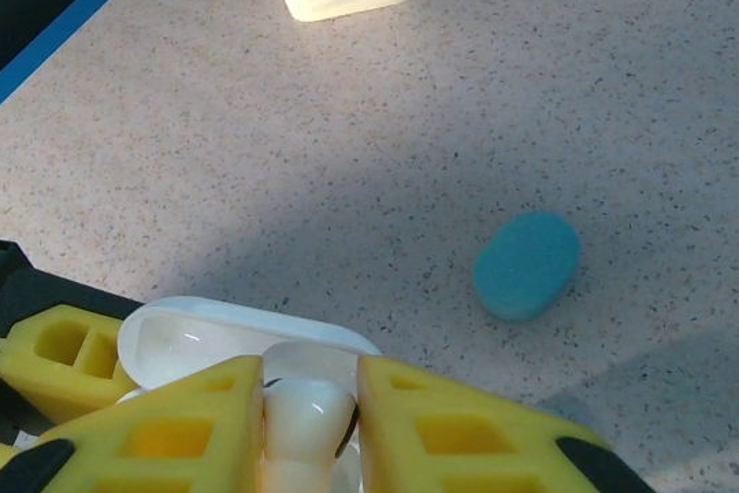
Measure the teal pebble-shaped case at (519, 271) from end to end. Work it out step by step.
True span ≈ 6.2 cm
Edges: (486, 308), (566, 221)
Apparent span = √((566 - 486)² + (308 - 221)²) = 118 px
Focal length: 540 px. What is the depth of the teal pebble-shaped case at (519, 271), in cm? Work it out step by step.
Depth = focal length · true span / apparent span = 540 · 6.2 / 118 = 28.4 cm
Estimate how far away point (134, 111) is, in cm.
46.6
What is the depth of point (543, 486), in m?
0.055
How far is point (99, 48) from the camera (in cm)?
53.5
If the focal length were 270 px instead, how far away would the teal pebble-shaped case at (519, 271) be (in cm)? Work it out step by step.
Depth = focal length · true span / apparent span = 270 · 6.2 / 118 = 14.2 cm
